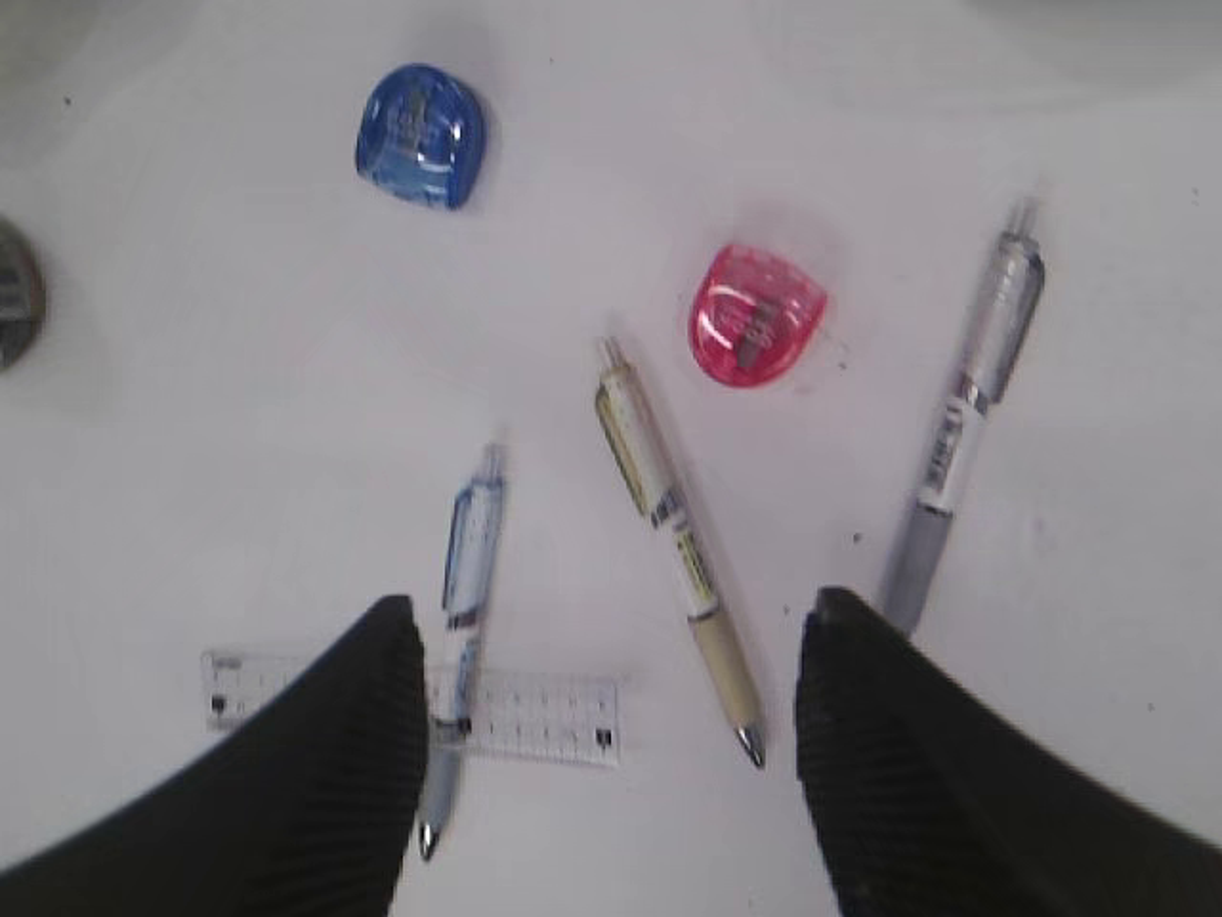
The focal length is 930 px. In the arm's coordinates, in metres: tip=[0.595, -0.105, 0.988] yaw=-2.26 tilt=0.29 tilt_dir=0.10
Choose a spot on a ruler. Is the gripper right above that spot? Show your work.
Ruler: pixel (541, 717)
Spot straight below the gripper: (710, 380)
Error right in the image ≈ -0.058 m
Error up in the image ≈ -0.125 m
Image right, in the arm's axes = (cos(yaw), sin(yaw)) = (cos(-2.26), sin(-2.26)) = (-0.636, -0.772)
Image up, in the arm's axes = (-sin(yaw), cos(yaw)) = (0.772, -0.636)
Move = error right · image right + error up · image up = -0.058 · (-0.636, -0.772) + (-0.125) · (0.772, -0.636) = (-0.060, 0.124) m
New position = tip + move = (0.595, -0.105) + (-0.060, 0.124) = (0.535, 0.019) m
Distance to move = √((-0.060)² + 0.124²) = 0.138 m
Lined up (within 0.02 m)? 0.138 ≥ 0.02, so no
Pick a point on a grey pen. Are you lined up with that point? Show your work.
Grey pen: pixel (478, 505)
Spot straight below the gripper: (710, 380)
Error right in the image ≈ -0.078 m
Error up in the image ≈ -0.047 m
Image right, in the arm's axes = (cos(yaw), sin(yaw)) = (cos(-2.26), sin(-2.26)) = (-0.636, -0.772)
Image up, in the arm's axes = (-sin(yaw), cos(yaw)) = (0.772, -0.636)
Move = error right · image right + error up · image up = -0.078 · (-0.636, -0.772) + (-0.047) · (0.772, -0.636) = (0.013, 0.090) m
New position = tip + move = (0.595, -0.105) + (0.013, 0.090) = (0.608, -0.015) m
Distance to move = √(0.013² + 0.090²) = 0.091 m
Lined up (within 0.02 m)? 0.091 ≥ 0.02, so no
